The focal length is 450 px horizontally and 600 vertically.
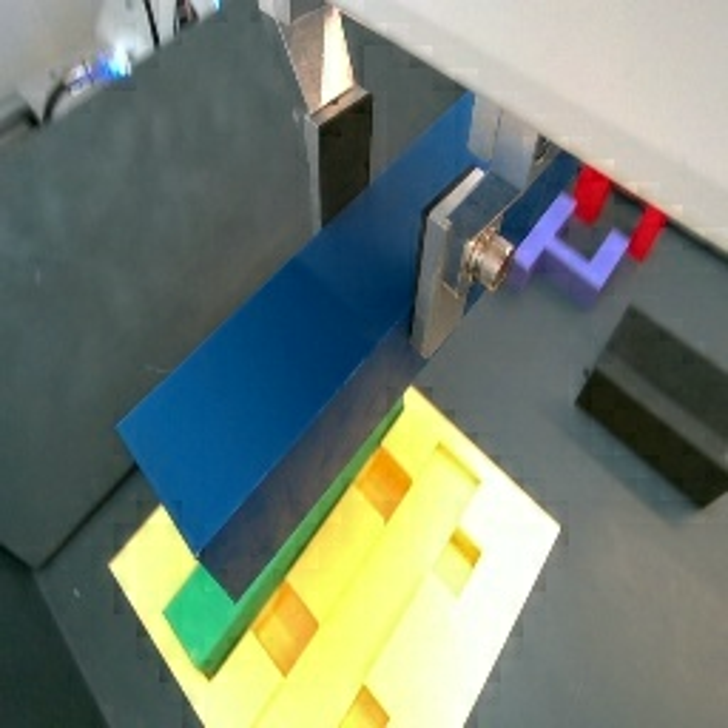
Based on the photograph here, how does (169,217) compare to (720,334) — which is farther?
(720,334)

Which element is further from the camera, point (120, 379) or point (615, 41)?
point (120, 379)

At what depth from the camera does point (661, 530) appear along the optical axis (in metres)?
0.370

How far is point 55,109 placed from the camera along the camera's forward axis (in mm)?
569

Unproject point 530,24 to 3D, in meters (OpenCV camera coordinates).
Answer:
(0.024, -0.035, 0.060)

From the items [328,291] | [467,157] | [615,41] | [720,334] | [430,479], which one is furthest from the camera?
[720,334]

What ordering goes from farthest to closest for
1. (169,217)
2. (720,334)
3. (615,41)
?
(720,334)
(169,217)
(615,41)

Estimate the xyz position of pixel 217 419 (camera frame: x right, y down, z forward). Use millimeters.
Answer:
(-38, 11, 124)

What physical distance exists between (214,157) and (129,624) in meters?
0.312

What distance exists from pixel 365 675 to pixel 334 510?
0.085 m

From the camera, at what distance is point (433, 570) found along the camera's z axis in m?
0.326

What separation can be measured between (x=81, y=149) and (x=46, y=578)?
266mm

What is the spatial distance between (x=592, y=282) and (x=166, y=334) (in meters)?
0.414

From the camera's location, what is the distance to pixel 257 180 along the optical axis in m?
0.444

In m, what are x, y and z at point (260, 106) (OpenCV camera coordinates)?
(-0.094, -0.194, 0.440)

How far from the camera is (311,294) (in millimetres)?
145

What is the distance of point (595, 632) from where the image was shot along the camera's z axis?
1.112 feet

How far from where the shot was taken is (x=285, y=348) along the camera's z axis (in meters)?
0.136

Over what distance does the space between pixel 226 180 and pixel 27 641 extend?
12.66 inches

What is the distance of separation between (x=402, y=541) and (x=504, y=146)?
0.255m

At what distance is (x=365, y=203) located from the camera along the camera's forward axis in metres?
0.164

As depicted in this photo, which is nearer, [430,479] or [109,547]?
[430,479]

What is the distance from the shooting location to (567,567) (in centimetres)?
35.9
